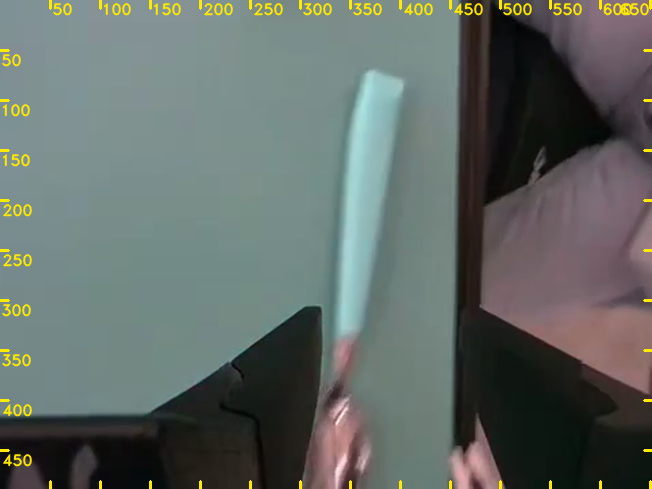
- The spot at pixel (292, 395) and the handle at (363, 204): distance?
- 12.5 cm
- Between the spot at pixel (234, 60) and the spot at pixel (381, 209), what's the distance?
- 8.5 cm
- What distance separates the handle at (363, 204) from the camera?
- 19.0 cm
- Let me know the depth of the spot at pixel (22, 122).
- 14.9 cm
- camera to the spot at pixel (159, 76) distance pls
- 16.3 cm
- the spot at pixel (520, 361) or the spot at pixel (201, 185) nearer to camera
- the spot at pixel (520, 361)
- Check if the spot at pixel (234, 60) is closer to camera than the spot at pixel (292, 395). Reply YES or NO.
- NO
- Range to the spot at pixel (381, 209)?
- 19.6 cm
